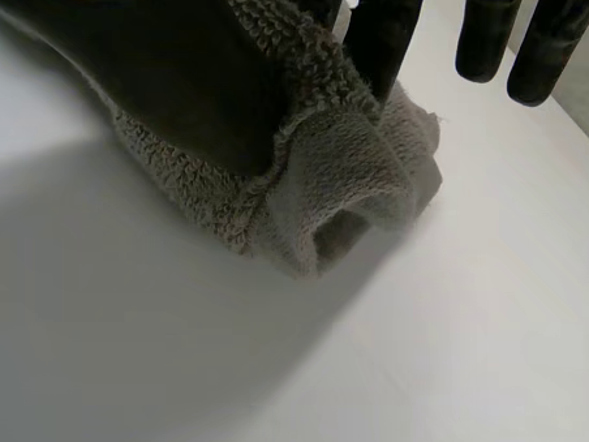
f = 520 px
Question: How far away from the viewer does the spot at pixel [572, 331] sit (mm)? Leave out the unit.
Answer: 273

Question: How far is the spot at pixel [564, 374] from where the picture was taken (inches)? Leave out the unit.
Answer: 10

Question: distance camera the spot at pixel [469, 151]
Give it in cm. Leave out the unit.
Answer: 32

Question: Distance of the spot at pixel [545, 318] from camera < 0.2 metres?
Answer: no

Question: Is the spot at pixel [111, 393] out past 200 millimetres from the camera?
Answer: no

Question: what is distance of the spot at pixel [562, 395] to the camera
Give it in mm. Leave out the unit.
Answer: 235

